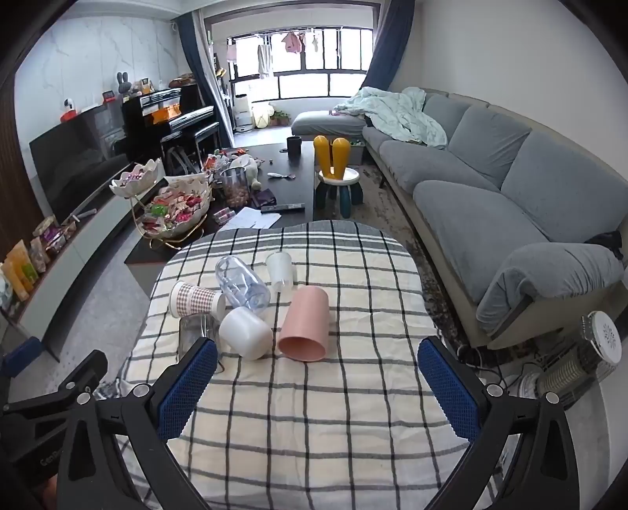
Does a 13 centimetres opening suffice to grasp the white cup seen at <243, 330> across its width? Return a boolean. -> true
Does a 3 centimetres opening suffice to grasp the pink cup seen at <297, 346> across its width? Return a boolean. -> false
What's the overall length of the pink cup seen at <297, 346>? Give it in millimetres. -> roughly 121 millimetres
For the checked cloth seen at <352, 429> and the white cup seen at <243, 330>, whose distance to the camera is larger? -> the white cup
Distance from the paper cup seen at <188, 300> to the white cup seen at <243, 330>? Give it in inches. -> roughly 4.9 inches
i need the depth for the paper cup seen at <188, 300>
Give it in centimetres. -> roughly 37.2 centimetres
